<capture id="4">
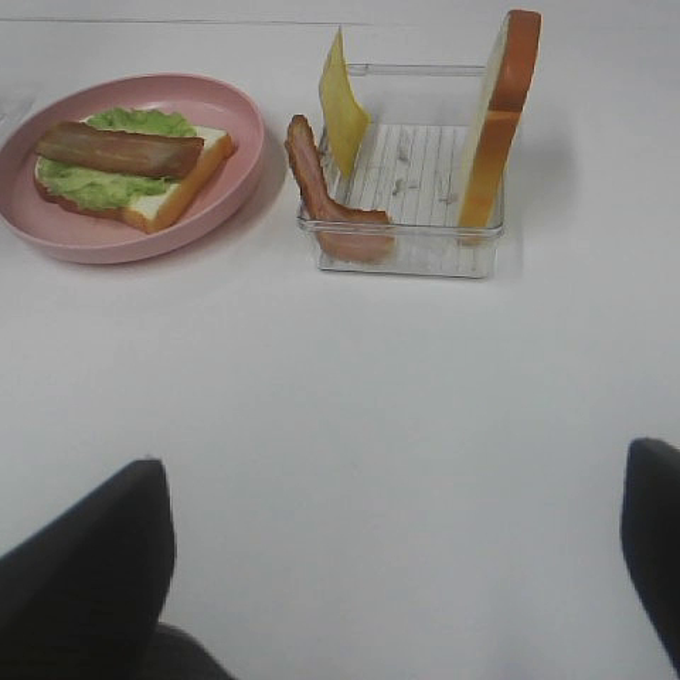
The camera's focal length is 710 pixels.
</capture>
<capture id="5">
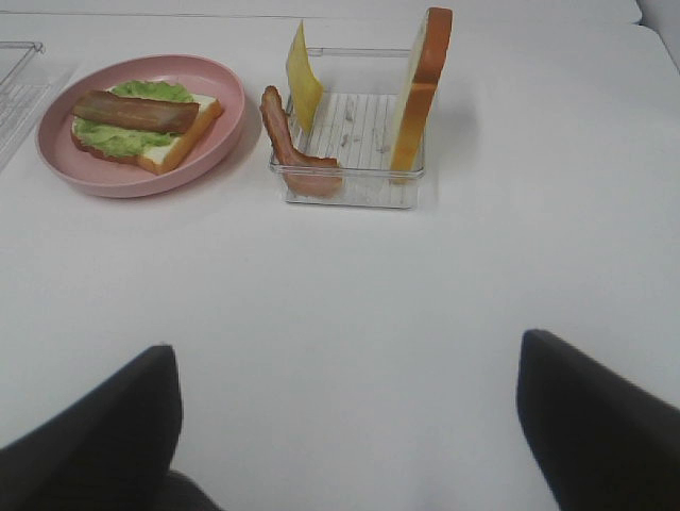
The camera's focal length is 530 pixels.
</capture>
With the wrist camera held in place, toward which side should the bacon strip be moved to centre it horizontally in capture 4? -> right
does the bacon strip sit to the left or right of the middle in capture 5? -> left
